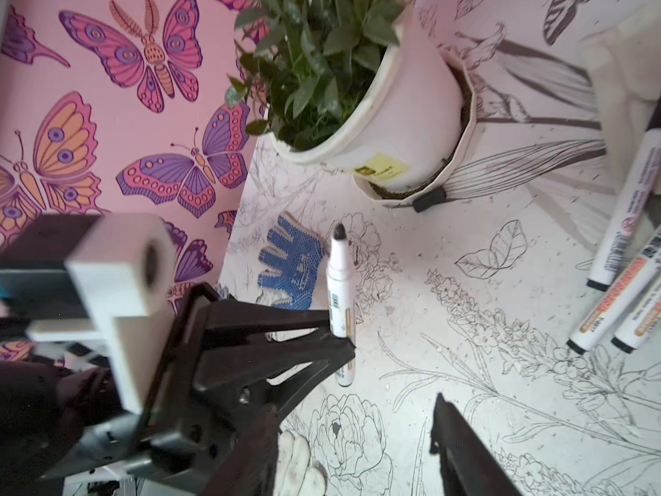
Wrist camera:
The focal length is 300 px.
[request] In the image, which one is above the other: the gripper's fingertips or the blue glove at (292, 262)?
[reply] the blue glove at (292, 262)
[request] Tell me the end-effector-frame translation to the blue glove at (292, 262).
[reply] 9.3 centimetres to the left, then 14.2 centimetres down, then 35.2 centimetres forward
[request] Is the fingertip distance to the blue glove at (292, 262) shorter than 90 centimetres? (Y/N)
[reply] Y
